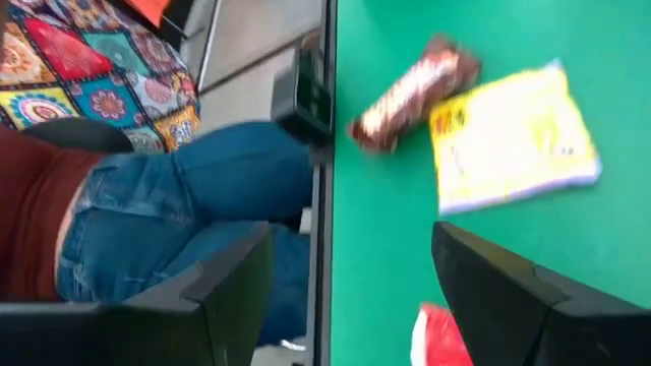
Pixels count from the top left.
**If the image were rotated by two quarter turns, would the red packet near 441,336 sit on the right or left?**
left

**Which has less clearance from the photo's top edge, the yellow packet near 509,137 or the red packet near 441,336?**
the yellow packet

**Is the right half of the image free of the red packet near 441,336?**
no

